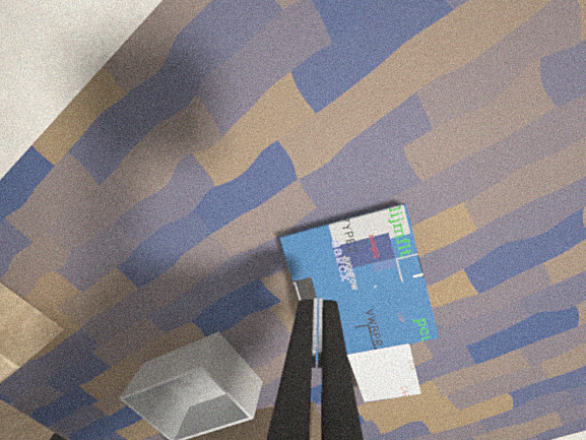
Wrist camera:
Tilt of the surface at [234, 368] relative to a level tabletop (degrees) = 90
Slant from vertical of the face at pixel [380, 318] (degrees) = 71
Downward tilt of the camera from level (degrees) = 67
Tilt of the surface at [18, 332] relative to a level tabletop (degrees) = 90
